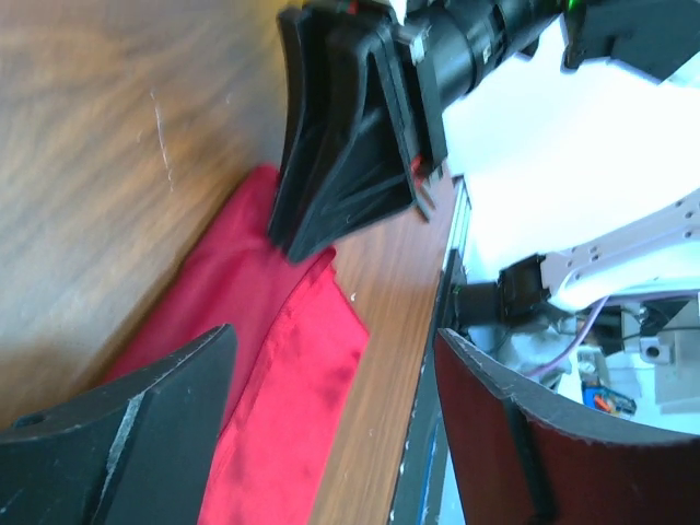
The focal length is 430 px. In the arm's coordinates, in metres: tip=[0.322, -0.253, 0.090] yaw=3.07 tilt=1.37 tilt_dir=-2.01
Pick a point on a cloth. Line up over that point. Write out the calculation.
Cloth: at (302, 338)
Spot straight below the gripper: (174, 349)
Offset right in the image ≈ 0.093 m
Offset up in the image ≈ 0.017 m
Image right, in the arm's axes = (cos(yaw), sin(yaw)) = (cos(3.07), sin(3.07)) = (-0.997, 0.072)
Image up, in the arm's axes = (-sin(yaw), cos(yaw)) = (-0.072, -0.997)
Move = offset right · image right + offset up · image up = 0.093 · (-0.997, 0.072) + 0.017 · (-0.072, -0.997) = (-0.094, -0.010) m
Target = tip + move = (0.322, -0.253) + (-0.094, -0.010) = (0.228, -0.263) m
Length of the move = √((-0.094)² + (-0.010)²) = 0.095 m
Already lined up (within 0.02 m)? 0.095 ≥ 0.02, so no
